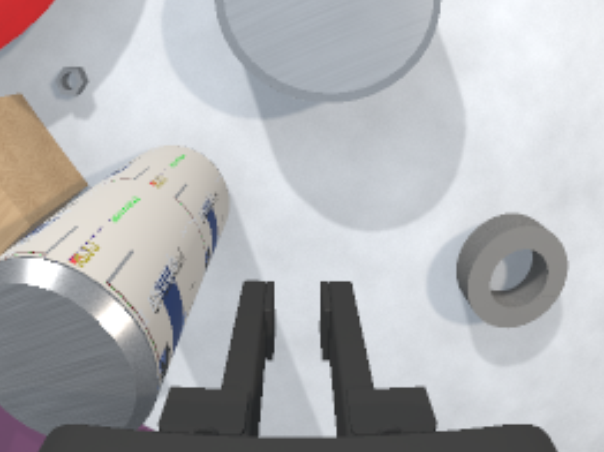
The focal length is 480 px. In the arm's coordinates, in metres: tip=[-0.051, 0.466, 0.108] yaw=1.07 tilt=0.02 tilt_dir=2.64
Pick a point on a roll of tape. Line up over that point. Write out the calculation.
Roll of tape: pixel (529, 289)
Going straight down, the gripper lands at: (297, 227)
Gap right in the image ≈ 0.119 m
Gap up in the image ≈ -0.030 m
Image right, in the arm's axes = (cos(yaw), sin(yaw)) = (cos(1.07), sin(1.07)) = (0.480, 0.877)
Image up, in the arm's axes = (-sin(yaw), cos(yaw)) = (-0.877, 0.480)
Move = gap right × image right + gap up × image up = 0.119 × (0.480, 0.877) + (-0.030) × (-0.877, 0.480) = (0.083, 0.090) m
Goal = tip + move = (-0.051, 0.466) + (0.083, 0.090) = (0.032, 0.556) m
Distance to move = √(0.083² + 0.090²) = 0.122 m
Lined up before moving (within 0.02 m)? 0.122 ≥ 0.02, so no
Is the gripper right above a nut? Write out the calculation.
Nut: pixel (79, 81)
Going straight down, the gripper lands at: (297, 227)
Gap right in the image ≈ -0.099 m
Gap up in the image ≈ 0.072 m
Image right, in the arm's axes = (cos(yaw), sin(yaw)) = (cos(1.07), sin(1.07)) = (0.480, 0.877)
Image up, in the arm's axes = (-sin(yaw), cos(yaw)) = (-0.877, 0.480)
Move = gap right × image right + gap up × image up = -0.099 × (0.480, 0.877) + 0.072 × (-0.877, 0.480) = (-0.111, -0.052) m
Goal = tip + move = (-0.051, 0.466) + (-0.111, -0.052) = (-0.162, 0.414) m
Distance to move = √((-0.111)² + (-0.052)²) = 0.123 m
Lined up (within 0.02 m)? 0.123 ≥ 0.02, so no
